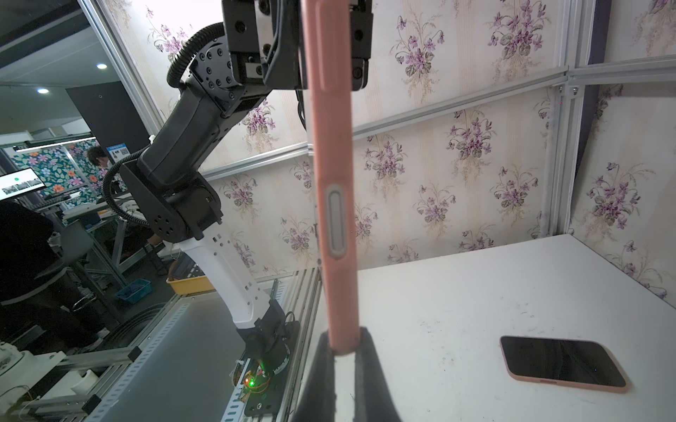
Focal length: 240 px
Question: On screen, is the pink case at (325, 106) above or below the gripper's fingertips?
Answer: Above

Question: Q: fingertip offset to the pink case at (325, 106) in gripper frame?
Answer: Left 0.4 cm, up 8.3 cm, forward 0.1 cm

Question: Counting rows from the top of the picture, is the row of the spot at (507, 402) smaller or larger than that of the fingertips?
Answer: Larger

